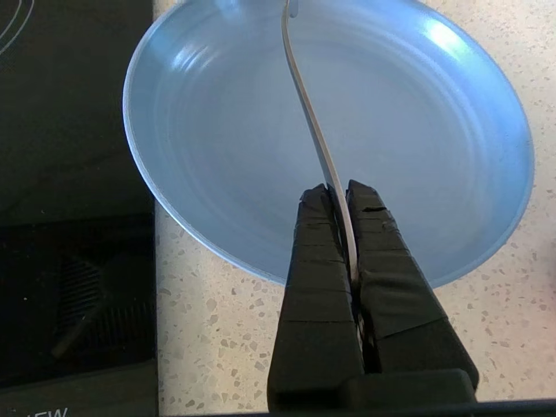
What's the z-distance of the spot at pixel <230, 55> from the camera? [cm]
21.2 centimeters
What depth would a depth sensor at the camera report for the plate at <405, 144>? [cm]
20.2 centimeters
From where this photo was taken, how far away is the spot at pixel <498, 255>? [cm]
18.4 centimeters
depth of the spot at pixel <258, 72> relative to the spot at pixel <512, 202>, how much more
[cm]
4.7 centimeters
